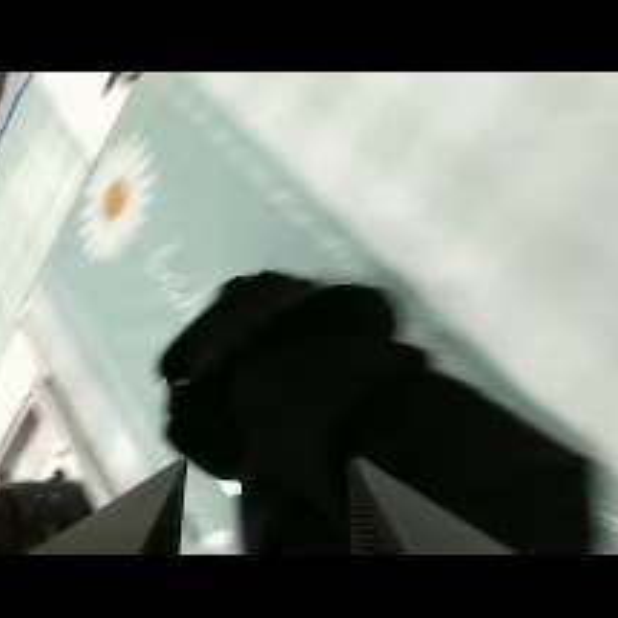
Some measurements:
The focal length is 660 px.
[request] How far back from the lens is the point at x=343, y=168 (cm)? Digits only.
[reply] 49
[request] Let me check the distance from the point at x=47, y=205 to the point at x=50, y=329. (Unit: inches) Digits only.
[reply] 6
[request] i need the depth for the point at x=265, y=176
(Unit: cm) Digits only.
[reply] 54
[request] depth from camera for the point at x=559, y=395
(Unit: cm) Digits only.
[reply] 37
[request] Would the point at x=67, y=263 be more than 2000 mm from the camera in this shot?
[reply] No
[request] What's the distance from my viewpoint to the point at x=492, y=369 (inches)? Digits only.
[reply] 16
